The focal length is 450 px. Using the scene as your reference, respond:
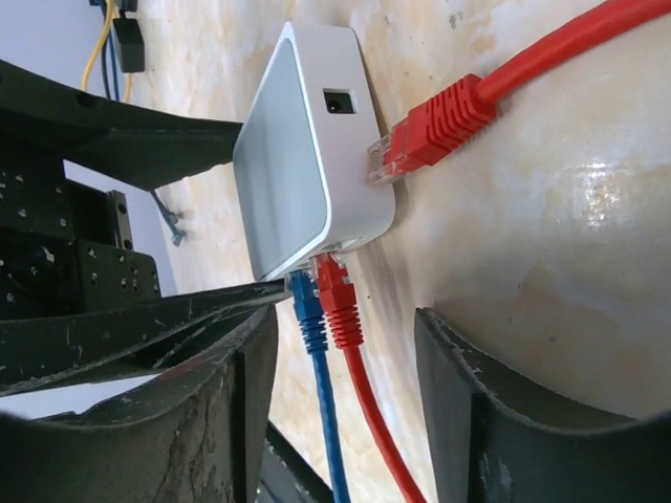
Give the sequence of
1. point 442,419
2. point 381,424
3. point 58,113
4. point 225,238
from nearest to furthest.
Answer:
point 442,419 → point 381,424 → point 58,113 → point 225,238

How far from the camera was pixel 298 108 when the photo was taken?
14.3cm

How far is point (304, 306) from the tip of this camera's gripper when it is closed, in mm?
36

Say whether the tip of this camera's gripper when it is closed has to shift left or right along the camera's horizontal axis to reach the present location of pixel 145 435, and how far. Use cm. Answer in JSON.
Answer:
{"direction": "left", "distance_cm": 2.6}

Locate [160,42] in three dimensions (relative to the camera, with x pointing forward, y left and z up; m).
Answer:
(0.434, 0.164, 0.197)

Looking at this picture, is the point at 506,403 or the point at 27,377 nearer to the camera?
the point at 506,403

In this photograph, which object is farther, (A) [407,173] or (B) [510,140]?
(A) [407,173]

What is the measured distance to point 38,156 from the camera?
18.9cm

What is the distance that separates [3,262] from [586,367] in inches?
7.88

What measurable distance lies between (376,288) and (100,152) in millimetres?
135

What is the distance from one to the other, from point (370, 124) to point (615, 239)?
8.1 centimetres

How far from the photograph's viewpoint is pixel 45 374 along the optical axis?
0.484 ft

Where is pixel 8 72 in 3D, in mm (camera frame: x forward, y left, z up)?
(171, 119, 65)

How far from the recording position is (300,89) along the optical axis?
0.140 meters

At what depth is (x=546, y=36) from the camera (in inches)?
3.51

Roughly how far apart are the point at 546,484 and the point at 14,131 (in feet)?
0.682

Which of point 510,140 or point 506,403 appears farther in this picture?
point 510,140

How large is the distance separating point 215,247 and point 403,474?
0.320 metres

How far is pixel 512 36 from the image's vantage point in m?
0.096

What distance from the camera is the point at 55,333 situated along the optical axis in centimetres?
15.3

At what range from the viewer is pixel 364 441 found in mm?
220

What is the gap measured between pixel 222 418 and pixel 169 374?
0.055 ft

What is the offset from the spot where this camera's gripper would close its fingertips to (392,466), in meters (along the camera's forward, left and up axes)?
(0.002, -0.015, -0.051)

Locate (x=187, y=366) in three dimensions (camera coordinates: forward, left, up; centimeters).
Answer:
(9.7, 3.1, -2.4)

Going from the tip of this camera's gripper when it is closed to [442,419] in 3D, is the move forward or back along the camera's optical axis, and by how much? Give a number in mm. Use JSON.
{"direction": "back", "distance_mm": 49}

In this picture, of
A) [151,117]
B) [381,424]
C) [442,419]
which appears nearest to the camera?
[442,419]

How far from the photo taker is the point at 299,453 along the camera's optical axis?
353 millimetres
